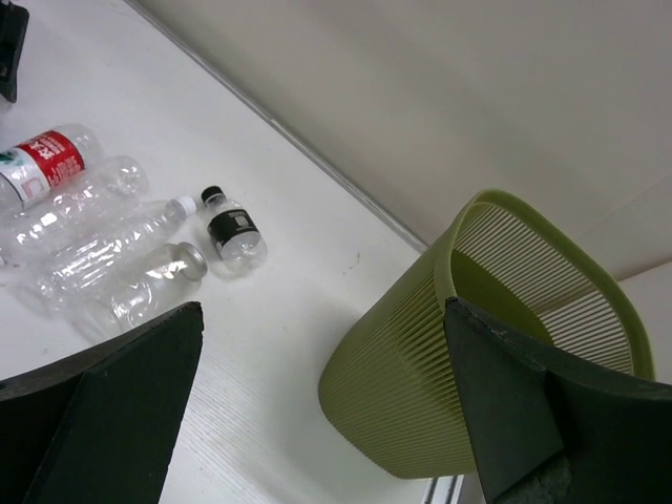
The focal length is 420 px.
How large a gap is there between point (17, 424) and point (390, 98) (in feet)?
2.426

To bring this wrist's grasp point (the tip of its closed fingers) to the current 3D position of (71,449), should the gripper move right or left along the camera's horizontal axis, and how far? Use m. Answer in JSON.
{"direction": "left", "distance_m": 0.044}

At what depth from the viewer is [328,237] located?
71.7 centimetres

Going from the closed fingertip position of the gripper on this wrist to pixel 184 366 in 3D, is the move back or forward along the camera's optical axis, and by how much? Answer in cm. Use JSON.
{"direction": "back", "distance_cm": 1.9}

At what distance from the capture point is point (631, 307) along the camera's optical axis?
1.519ft

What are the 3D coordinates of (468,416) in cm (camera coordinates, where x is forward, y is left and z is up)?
(12.2, -3.9, -4.8)

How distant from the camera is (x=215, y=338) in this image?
0.530 metres

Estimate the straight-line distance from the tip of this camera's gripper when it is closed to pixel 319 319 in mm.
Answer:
478

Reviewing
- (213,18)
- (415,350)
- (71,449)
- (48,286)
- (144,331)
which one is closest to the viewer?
(71,449)

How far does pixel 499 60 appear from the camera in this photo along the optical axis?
2.012 feet

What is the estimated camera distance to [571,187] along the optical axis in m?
0.667

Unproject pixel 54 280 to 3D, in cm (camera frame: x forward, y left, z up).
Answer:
(47.3, 32.7, -3.0)

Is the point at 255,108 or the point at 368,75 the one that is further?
the point at 255,108

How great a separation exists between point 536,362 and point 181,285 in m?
0.482

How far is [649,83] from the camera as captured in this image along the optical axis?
21.58 inches

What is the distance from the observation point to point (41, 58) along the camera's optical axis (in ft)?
2.064

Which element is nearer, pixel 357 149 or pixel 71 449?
pixel 71 449

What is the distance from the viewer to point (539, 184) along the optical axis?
68.9cm

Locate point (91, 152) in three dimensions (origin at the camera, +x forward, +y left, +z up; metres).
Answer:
(0.555, 0.332, 0.138)

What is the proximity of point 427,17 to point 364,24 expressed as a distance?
0.105 m

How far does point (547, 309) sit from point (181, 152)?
58.4 centimetres

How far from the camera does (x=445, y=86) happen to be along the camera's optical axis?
67.0 cm

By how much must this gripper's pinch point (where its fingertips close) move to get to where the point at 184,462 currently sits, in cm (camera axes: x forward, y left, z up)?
(29.1, 16.0, -20.3)

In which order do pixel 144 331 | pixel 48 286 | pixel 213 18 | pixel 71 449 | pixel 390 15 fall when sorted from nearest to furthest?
pixel 71 449, pixel 144 331, pixel 48 286, pixel 390 15, pixel 213 18

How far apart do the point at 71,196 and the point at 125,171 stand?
0.082 metres

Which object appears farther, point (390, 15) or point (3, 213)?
point (390, 15)

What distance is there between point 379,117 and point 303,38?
7.59 inches
